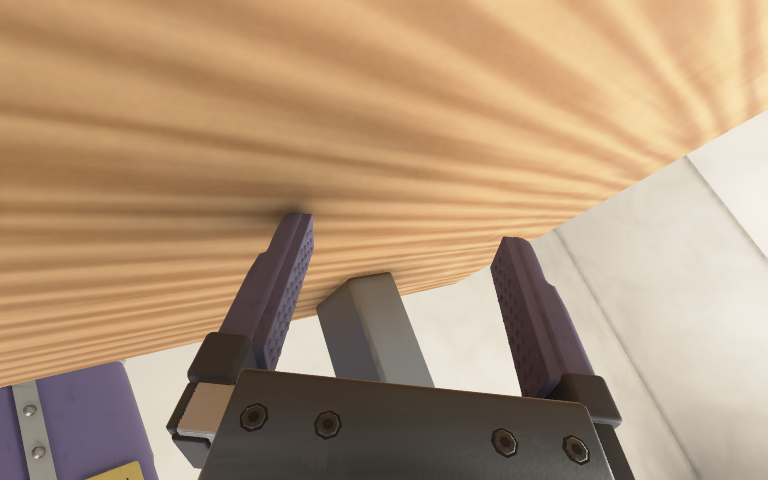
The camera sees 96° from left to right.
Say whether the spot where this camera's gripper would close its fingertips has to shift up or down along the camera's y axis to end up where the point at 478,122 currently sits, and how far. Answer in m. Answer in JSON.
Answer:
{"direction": "up", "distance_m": 0.041}

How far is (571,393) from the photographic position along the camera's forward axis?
8.0 cm

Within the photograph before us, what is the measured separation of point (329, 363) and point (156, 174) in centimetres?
162.6

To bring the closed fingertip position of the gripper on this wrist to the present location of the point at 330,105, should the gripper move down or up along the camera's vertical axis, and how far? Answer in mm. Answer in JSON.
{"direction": "up", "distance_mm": 34}

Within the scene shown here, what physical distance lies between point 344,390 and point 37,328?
154 mm

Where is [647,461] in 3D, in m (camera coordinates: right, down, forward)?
(1.957, 1.645, 2.561)

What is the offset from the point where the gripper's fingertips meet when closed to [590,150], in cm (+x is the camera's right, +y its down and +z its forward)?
(9.9, -4.7, 4.9)

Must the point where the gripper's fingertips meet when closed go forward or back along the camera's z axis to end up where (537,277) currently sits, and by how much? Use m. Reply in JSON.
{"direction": "back", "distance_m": 0.021}

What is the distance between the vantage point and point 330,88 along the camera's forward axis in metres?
0.08

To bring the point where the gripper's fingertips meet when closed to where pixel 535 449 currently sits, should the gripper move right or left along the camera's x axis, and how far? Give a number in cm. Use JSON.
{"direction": "right", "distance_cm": 1.9}

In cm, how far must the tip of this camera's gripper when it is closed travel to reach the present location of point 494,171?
6.2

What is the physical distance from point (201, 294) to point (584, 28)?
18.4 cm

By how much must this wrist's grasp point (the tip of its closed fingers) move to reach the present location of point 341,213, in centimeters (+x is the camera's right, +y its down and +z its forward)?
(-2.6, -1.2, 1.3)

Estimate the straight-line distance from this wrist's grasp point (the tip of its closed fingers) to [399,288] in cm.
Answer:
21.0

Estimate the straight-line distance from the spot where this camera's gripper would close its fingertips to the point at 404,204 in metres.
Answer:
0.03

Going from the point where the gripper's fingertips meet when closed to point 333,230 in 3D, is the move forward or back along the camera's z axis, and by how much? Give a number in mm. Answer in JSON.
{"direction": "forward", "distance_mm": 26}

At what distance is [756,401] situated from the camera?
2.54m

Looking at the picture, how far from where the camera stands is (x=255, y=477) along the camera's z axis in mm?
54

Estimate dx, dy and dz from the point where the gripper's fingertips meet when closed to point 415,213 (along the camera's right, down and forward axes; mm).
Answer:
(8, -14, 43)

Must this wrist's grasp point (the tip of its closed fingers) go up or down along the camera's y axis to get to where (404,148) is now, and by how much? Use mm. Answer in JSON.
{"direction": "up", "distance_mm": 31}
